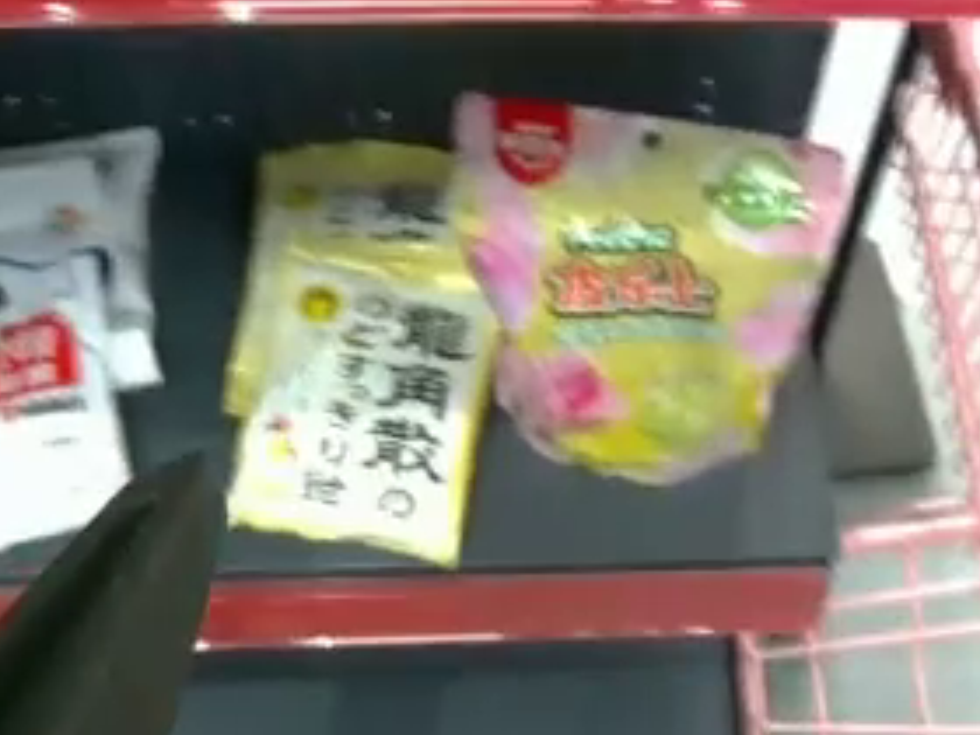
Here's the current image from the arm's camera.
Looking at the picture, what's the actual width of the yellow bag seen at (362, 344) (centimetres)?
about 12.2 centimetres
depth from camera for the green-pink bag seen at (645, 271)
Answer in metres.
about 0.534 metres
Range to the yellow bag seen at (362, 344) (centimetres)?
about 65.4 centimetres
